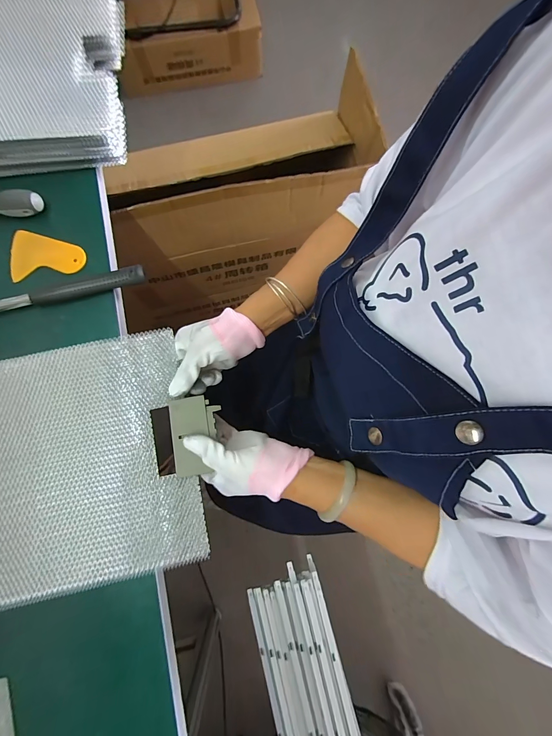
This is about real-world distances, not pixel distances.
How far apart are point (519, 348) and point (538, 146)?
10.6 cm

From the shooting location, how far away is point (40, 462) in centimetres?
33.9

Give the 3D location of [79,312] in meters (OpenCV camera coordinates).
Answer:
(-0.234, -0.067, 0.369)

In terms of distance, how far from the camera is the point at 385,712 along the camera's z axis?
89.4 cm

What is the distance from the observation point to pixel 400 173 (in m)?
0.243

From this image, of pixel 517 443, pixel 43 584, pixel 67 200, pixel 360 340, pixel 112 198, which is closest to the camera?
pixel 517 443

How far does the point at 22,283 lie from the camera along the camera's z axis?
1.223 ft

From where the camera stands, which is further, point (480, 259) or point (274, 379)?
point (274, 379)

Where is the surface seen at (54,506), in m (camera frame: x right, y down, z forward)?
(-0.236, 0.146, 0.332)

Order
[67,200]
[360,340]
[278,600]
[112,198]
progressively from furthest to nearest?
[112,198] → [278,600] → [67,200] → [360,340]

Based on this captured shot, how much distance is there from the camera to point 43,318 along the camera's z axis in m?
0.368

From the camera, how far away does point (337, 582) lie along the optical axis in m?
1.089

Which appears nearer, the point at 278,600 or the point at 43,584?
the point at 43,584

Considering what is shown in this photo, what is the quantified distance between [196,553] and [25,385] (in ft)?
0.871

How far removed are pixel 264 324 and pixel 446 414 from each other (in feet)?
0.707

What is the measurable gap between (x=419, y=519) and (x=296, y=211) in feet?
1.598

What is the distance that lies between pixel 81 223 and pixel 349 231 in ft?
1.107

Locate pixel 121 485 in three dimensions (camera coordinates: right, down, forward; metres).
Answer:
(-0.167, 0.126, 0.340)

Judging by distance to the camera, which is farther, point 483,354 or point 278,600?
point 278,600

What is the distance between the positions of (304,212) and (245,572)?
111.3 centimetres

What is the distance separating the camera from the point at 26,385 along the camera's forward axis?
1.150ft

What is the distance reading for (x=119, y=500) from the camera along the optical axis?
1.106 feet

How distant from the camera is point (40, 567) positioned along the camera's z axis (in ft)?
1.046
